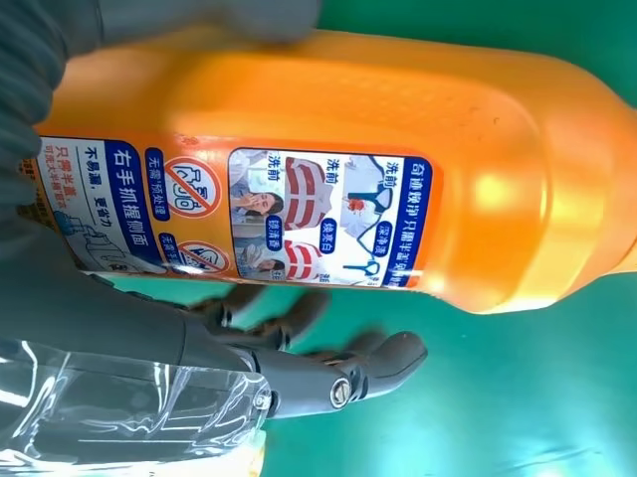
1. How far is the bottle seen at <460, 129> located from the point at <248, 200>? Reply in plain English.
Measured point to point, the bottle seen at <460, 129> and the point at <248, 200> are 5.5 centimetres apart.
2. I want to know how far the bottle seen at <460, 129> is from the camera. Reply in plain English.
The distance from the camera to the bottle seen at <460, 129> is 10.3 centimetres.
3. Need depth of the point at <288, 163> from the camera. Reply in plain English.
Looking through the camera, the point at <288, 163> is about 10.3 centimetres away.
